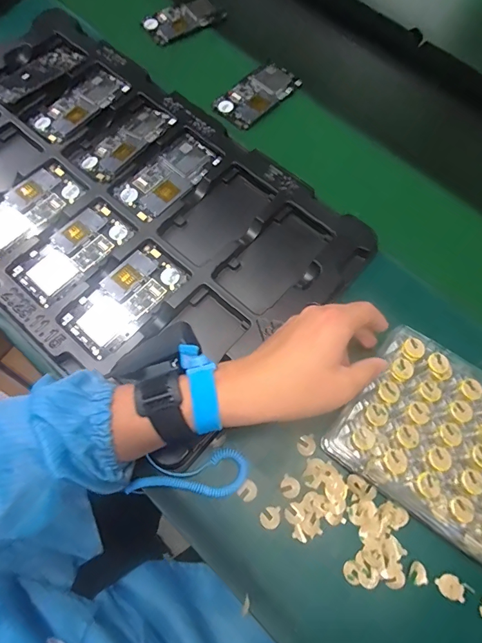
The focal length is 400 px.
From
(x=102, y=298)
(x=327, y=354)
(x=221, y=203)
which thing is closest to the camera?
(x=327, y=354)

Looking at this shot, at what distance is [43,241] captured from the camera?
1.468ft

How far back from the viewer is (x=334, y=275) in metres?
0.43

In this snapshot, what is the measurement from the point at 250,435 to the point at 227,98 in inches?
17.85

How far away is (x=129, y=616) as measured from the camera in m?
0.39

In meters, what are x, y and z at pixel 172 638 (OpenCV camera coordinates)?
(-0.071, 0.327, 0.409)

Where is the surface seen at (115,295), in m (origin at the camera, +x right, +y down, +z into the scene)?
(-0.134, -0.028, 0.425)

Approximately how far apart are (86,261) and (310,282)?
0.814 feet

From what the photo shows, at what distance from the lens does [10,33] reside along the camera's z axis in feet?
1.93

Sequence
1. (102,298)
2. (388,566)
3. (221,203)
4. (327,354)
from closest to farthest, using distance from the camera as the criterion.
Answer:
(327,354), (388,566), (102,298), (221,203)

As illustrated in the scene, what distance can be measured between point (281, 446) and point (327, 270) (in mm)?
191

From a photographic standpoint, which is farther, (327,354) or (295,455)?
(295,455)

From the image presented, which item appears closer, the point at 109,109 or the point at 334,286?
the point at 334,286

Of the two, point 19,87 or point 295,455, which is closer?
point 295,455

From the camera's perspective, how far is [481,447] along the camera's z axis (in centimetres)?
35.2

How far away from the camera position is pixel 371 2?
934 millimetres

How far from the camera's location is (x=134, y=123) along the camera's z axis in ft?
1.69

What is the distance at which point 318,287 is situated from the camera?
43.2 centimetres

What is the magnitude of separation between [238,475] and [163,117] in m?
0.44

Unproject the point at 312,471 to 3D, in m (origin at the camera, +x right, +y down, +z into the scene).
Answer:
(0.067, 0.140, 0.371)

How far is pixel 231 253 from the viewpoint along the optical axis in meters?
0.44

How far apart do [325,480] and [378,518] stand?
0.06 metres

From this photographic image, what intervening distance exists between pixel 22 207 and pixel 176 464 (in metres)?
0.35
